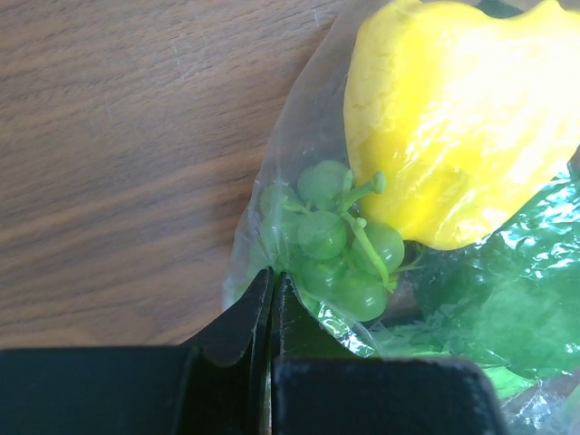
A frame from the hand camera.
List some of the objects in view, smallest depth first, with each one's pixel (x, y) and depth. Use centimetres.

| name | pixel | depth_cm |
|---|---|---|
| yellow bell pepper | [466, 113] | 10.4 |
| green grape bunch | [312, 230] | 13.6 |

